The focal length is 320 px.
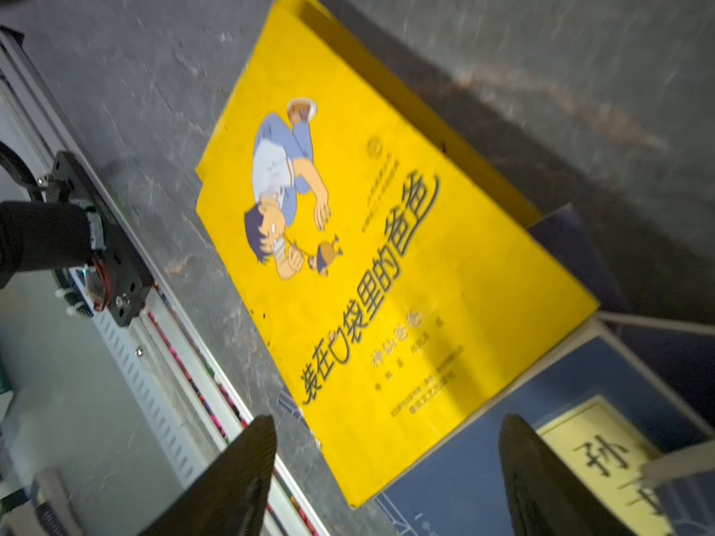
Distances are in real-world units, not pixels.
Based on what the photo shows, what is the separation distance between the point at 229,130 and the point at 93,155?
0.252m

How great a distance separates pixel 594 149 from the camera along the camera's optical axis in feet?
0.445

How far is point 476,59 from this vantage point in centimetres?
15.7

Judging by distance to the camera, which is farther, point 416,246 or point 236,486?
point 416,246

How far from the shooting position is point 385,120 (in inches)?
5.49

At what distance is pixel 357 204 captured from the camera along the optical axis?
0.153m

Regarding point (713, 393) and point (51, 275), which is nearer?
point (713, 393)

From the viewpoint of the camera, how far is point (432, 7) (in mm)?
166

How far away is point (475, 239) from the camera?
119 millimetres

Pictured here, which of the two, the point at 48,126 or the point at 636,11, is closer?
the point at 636,11

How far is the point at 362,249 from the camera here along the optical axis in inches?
5.98

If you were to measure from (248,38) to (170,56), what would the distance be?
0.094 m

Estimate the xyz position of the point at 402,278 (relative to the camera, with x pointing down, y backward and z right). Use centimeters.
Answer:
(0.4, -13.9, 2.1)

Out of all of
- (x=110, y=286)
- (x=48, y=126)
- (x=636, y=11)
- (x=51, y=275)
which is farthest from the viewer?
(x=51, y=275)

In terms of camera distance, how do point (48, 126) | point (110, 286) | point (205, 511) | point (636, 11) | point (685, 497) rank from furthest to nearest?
point (48, 126), point (110, 286), point (636, 11), point (685, 497), point (205, 511)

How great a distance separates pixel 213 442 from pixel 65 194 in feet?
0.995

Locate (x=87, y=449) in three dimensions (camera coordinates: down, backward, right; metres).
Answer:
(0.210, -0.438, -0.331)

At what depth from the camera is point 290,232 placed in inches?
7.22

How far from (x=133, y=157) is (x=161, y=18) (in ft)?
0.397

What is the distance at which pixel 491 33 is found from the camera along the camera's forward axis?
0.152m

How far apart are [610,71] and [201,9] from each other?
29.3 centimetres

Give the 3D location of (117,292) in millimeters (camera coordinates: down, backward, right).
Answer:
(22, -350, -242)

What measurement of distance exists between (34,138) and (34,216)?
201 millimetres
